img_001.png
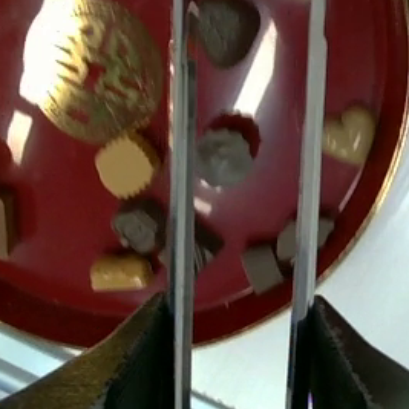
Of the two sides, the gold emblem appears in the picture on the left.
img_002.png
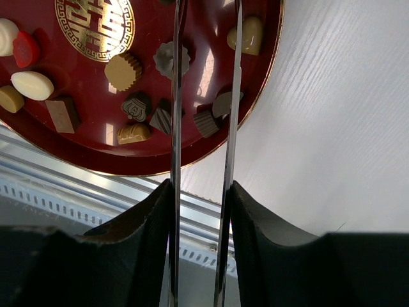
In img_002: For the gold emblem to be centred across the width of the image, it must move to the right.
